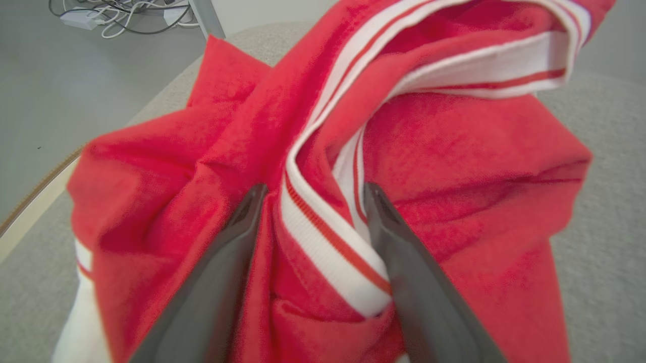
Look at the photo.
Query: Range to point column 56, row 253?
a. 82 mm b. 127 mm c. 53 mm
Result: b.
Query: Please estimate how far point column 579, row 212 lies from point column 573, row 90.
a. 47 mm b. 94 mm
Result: b.
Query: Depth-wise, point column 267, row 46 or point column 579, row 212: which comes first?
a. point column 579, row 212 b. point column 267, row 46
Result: a.
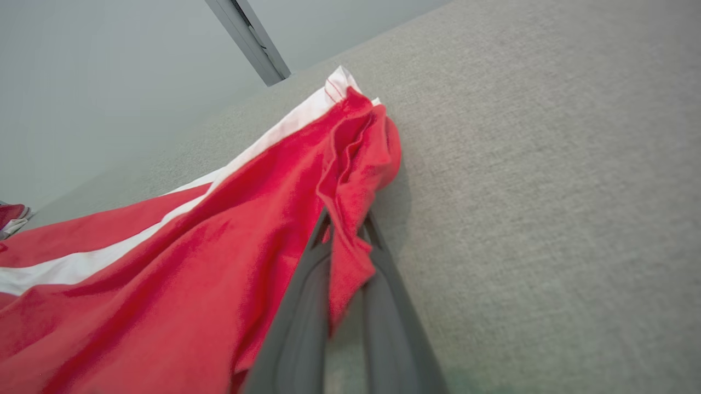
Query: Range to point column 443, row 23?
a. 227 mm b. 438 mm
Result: a.
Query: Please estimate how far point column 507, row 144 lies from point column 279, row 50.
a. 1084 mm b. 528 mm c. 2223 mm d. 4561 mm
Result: b.
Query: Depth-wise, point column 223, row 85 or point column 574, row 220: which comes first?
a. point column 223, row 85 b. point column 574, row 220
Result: b.
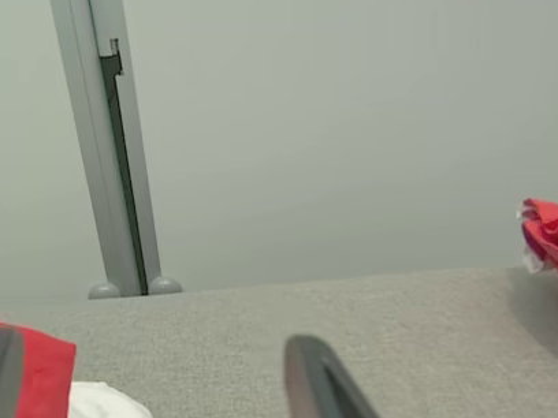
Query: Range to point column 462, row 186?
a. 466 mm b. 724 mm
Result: b.
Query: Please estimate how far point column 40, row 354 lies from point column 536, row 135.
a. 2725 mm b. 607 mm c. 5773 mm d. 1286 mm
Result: b.
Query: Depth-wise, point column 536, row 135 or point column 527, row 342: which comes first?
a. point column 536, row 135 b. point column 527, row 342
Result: b.
